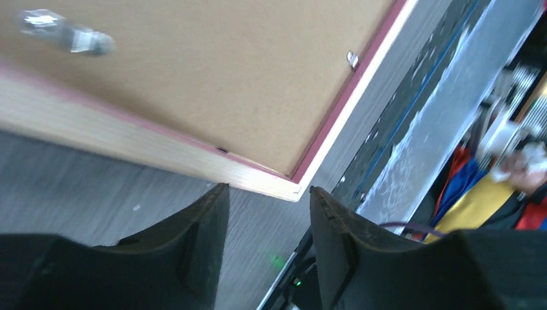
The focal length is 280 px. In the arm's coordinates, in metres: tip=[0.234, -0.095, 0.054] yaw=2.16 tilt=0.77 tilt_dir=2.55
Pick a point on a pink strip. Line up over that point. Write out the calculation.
Pink strip: pixel (371, 50)
Going straight down, the gripper lands at: (232, 162)
Offset right in the image ≈ 0.149 m
Offset up in the image ≈ 0.041 m
Image right, in the arm's axes = (cos(yaw), sin(yaw)) = (cos(2.16), sin(2.16)) = (-0.556, 0.831)
Image up, in the arm's axes = (-sin(yaw), cos(yaw)) = (-0.831, -0.556)
Move = offset right × image right + offset up × image up = 0.149 × (-0.556, 0.831) + 0.041 × (-0.831, -0.556) = (-0.117, 0.101) m
Goal = tip + move = (0.234, -0.095) + (-0.117, 0.101) = (0.117, 0.006) m
Distance to move = √((-0.117)² + 0.101²) = 0.155 m
Lined up to begin with (within 0.02 m)? 0.155 ≥ 0.02, so no
